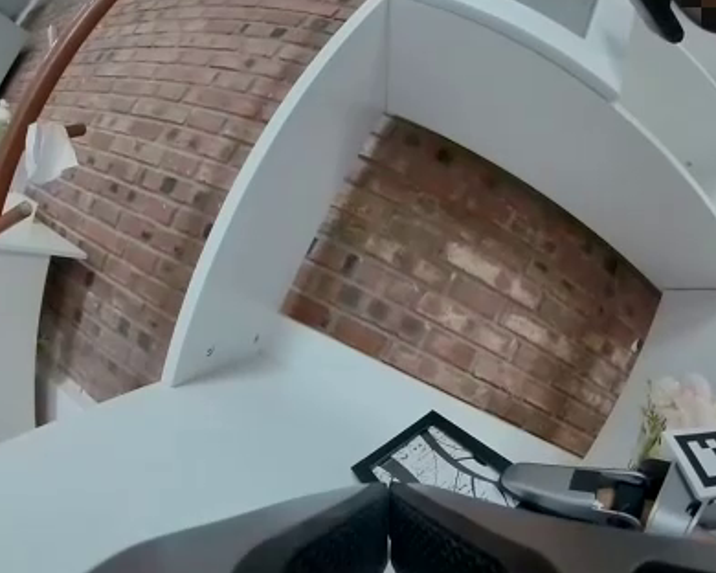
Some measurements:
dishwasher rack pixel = not found
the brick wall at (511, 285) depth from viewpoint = 530 mm
